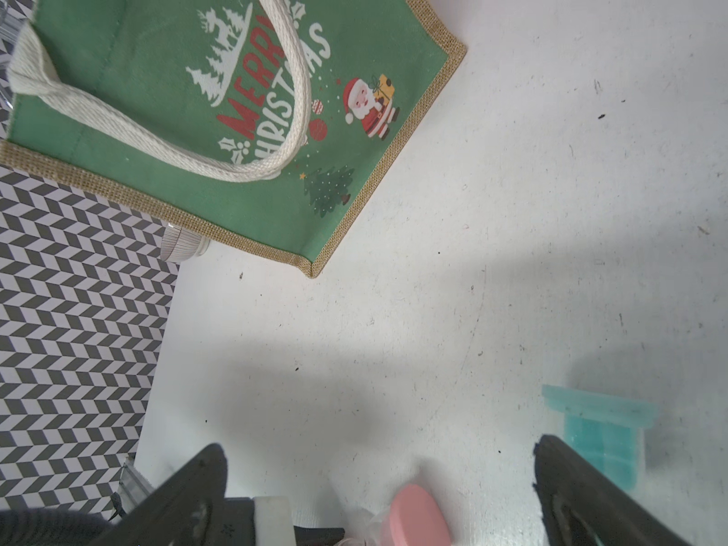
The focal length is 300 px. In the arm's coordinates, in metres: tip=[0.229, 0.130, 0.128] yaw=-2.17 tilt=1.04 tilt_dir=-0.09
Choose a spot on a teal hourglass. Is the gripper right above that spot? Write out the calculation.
Teal hourglass: at (602, 426)
Where the gripper would land: (498, 441)
Offset right in the image ≈ 0.053 m
Offset up in the image ≈ 0.008 m
Image right, in the arm's axes = (cos(yaw), sin(yaw)) = (cos(-2.17), sin(-2.17)) = (-0.564, -0.826)
Image up, in the arm's axes = (-sin(yaw), cos(yaw)) = (0.826, -0.564)
Move = offset right × image right + offset up × image up = 0.053 × (-0.564, -0.826) + 0.008 × (0.826, -0.564) = (-0.023, -0.048) m
Goal = tip + move = (0.229, 0.130) + (-0.023, -0.048) = (0.206, 0.082) m
Length of the move = √((-0.023)² + (-0.048)²) = 0.053 m
Lined up (within 0.02 m)? 0.053 ≥ 0.02, so no
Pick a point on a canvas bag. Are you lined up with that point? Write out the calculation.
Canvas bag: at (168, 95)
Where the gripper would land: (498, 441)
Offset right in the image ≈ -0.117 m
Offset up in the image ≈ 0.188 m
Image right, in the arm's axes = (cos(yaw), sin(yaw)) = (cos(-2.17), sin(-2.17)) = (-0.564, -0.826)
Image up, in the arm's axes = (-sin(yaw), cos(yaw)) = (0.826, -0.564)
Move = offset right × image right + offset up × image up = -0.117 × (-0.564, -0.826) + 0.188 × (0.826, -0.564) = (0.221, -0.009) m
Goal = tip + move = (0.229, 0.130) + (0.221, -0.009) = (0.450, 0.121) m
Length of the move = √(0.221² + (-0.009)²) = 0.221 m
Lined up (within 0.02 m)? 0.221 ≥ 0.02, so no
